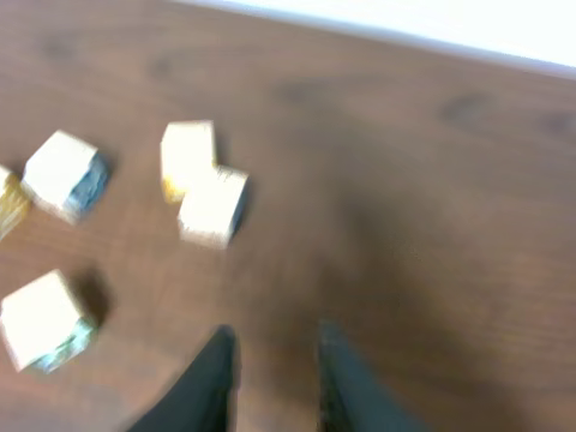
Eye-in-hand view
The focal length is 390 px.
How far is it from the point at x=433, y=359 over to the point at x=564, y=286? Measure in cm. 11.5 cm
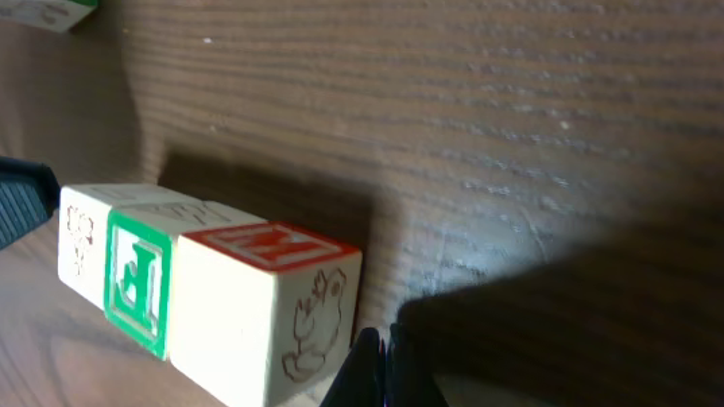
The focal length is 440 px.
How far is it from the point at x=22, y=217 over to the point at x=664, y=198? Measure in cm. 17.4 cm
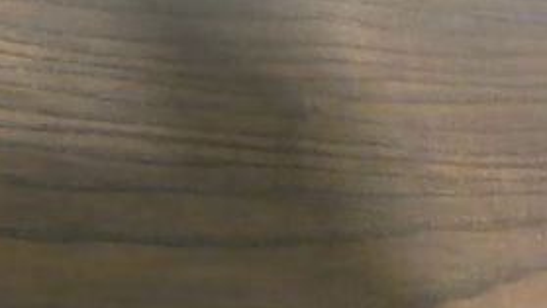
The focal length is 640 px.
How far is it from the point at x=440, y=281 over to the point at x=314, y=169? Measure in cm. 6.2 cm
